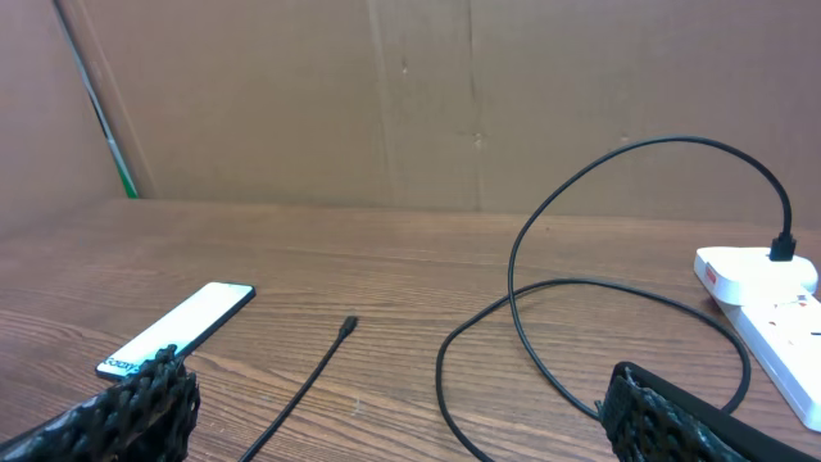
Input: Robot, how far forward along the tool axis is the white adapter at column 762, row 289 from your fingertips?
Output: 8.5 in.
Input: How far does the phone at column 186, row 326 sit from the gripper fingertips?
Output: 16.7 in.
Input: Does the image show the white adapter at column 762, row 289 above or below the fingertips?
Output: Above.
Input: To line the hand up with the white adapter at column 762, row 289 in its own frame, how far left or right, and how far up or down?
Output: 11.3 in right / 4.4 in down.
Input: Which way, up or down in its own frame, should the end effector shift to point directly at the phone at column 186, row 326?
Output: Down.
